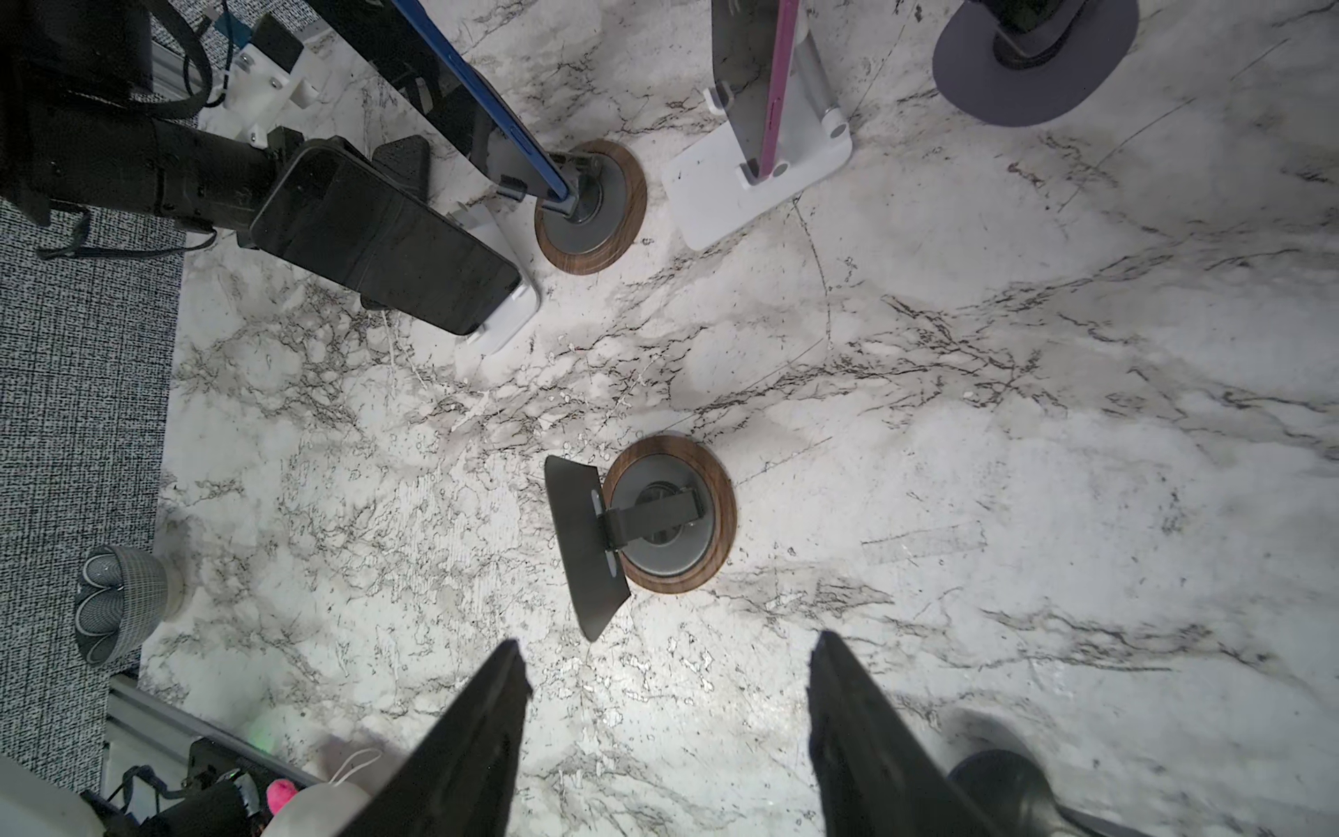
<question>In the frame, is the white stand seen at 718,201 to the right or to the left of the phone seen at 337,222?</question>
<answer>Right.</answer>
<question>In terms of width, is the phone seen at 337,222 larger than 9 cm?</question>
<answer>No.</answer>
